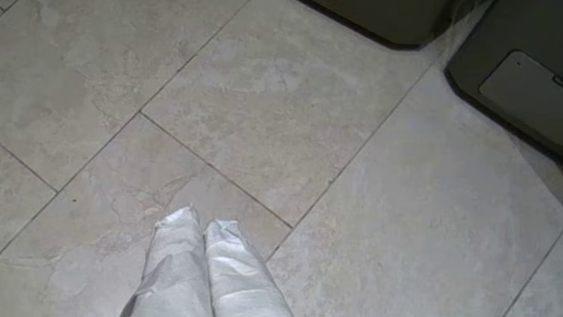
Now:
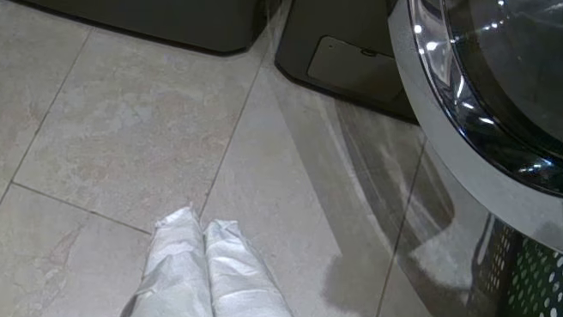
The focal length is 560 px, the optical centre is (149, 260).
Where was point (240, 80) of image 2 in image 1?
[402, 77]
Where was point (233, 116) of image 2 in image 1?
[382, 112]
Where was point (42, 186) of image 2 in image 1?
[167, 125]
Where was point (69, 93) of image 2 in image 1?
[223, 42]
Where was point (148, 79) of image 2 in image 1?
[306, 50]
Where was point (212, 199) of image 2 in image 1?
[334, 189]
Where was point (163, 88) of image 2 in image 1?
[319, 63]
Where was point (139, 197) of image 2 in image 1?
[260, 164]
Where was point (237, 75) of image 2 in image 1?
[400, 71]
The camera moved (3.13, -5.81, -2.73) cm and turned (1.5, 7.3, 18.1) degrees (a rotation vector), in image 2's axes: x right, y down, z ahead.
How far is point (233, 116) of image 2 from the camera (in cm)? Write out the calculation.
Same point in image 1: (382, 112)
Lens distortion: small
Without the rotation = (382, 112) rotated by (-1.5, -7.3, -18.1) degrees = (250, 81)
Parallax in y = 81 − 116 = -35 px
Pixels from centre = 81 − 260 = -179 px
Depth = (focal length × move down − pixels from centre × move ahead) ÷ parallax = (560 × (-5.81) − (-179) × (-2.73)) ÷ (-35) = (-3253.6 − 488.67) ÷ (-35) = -3742.27 ÷ (-35) = 106.9 cm
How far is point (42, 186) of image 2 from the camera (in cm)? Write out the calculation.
Same point in image 1: (167, 125)
Lens distortion: small
Without the rotation = (167, 125) rotated by (-1.5, -7.3, -18.1) degrees = (56, 151)
Parallax in y = 151 − 186 = -35 px
Pixels from centre = 151 − 260 = -109 px
Depth = (focal length × move down − pixels from centre × move ahead) ÷ parallax = (560 × (-5.81) − (-109) × (-2.73)) ÷ (-35) = (-3253.6 − 297.57) ÷ (-35) = -3551.17 ÷ (-35) = 101.5 cm
